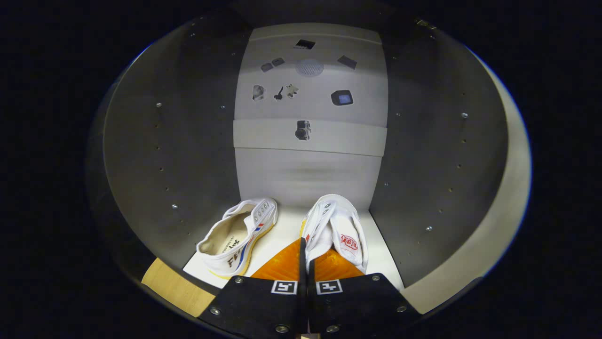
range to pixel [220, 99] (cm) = 24
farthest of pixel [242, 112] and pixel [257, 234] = pixel [242, 112]
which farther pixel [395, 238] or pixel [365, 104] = pixel [365, 104]
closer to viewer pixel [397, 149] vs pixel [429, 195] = pixel [429, 195]
